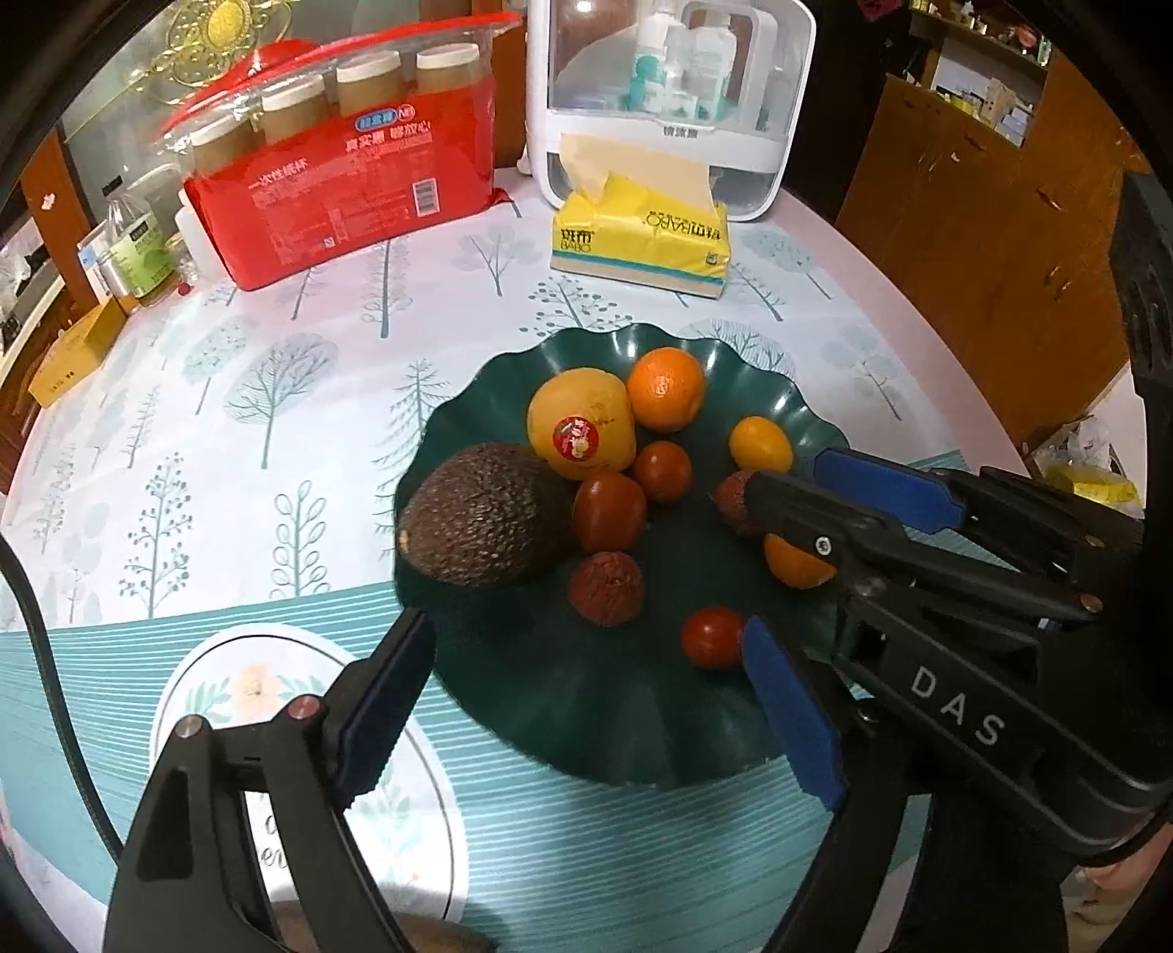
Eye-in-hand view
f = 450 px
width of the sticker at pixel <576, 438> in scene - 2.0 centimeters.
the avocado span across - 6.8 centimeters.
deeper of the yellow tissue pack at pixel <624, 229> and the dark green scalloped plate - The yellow tissue pack.
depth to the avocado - 15.6 centimeters.
